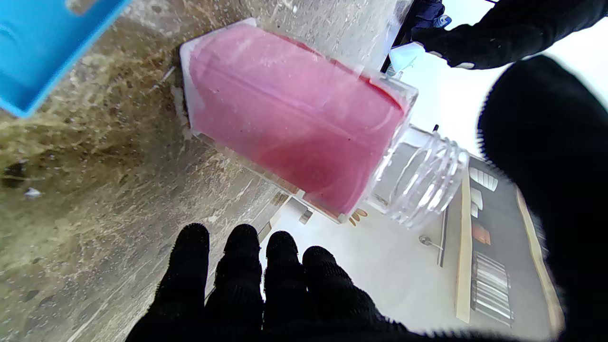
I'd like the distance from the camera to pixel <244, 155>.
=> ~13.7 centimeters.
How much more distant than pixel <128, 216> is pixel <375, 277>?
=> ~44.7 centimeters.
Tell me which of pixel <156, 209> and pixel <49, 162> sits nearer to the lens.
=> Pixel <49, 162>.
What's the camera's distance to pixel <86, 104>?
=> ~9.8 centimeters.
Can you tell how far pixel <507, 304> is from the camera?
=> ~58.1 centimeters.
